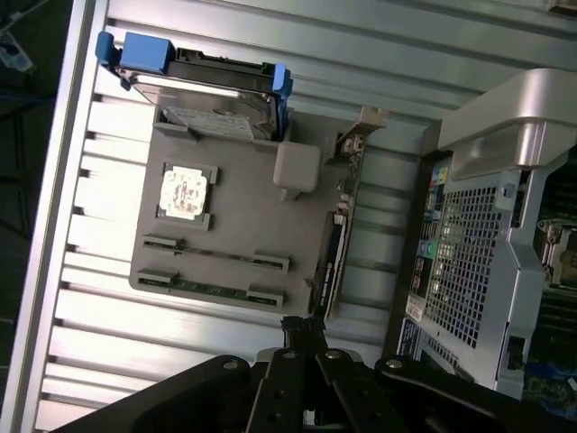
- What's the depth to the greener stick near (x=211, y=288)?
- It's about 35.3 centimeters away.
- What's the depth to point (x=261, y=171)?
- It's about 36.0 centimeters away.
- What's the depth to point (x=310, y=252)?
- It's about 36.1 centimeters away.
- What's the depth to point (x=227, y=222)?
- It's about 36.0 centimeters away.
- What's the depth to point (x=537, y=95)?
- It's about 20.7 centimeters away.
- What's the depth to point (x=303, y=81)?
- It's about 36.9 centimeters away.
